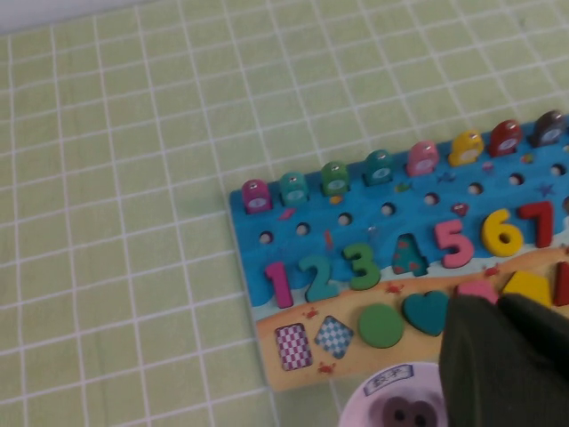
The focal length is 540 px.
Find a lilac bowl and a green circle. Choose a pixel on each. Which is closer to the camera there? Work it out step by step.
Lilac bowl: at (356, 412), depth ≈ 38.9 cm
Green circle: at (381, 326), depth ≈ 43.7 cm
Depths: 38.9 < 43.7
Closer to the camera: lilac bowl
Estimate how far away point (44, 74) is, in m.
0.624
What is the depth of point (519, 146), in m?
0.509
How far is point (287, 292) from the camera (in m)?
0.455
